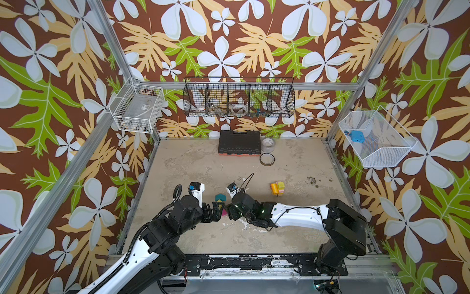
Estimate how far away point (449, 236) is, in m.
0.551
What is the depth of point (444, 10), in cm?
57.8
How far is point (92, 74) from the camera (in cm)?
69.3
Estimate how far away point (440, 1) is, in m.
0.595
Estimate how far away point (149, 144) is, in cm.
118.0
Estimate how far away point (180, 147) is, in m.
1.192
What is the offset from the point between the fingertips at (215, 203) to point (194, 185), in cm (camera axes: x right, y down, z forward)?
-6.8, -8.8, -8.6
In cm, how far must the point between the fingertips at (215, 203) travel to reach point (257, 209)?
17.9
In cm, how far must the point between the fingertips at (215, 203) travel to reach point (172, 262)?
25.1
